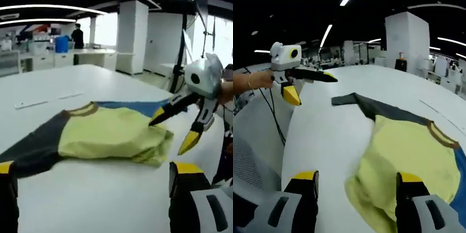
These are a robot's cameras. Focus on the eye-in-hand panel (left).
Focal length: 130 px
depth reading for the dark grey sleeve @ <31, 151> = 250 millimetres
less depth (the spot at <130, 127> vs the spot at <66, 209>) = The spot at <66, 209>
the spot at <164, 165>/the spot at <67, 171> closer to camera = The spot at <67, 171>
the spot at <149, 193> distance from the dark grey sleeve @ <31, 151> = 261 millimetres
depth to the spot at <172, 183> = 90 millimetres
the spot at <149, 193> depth estimate = 221 millimetres
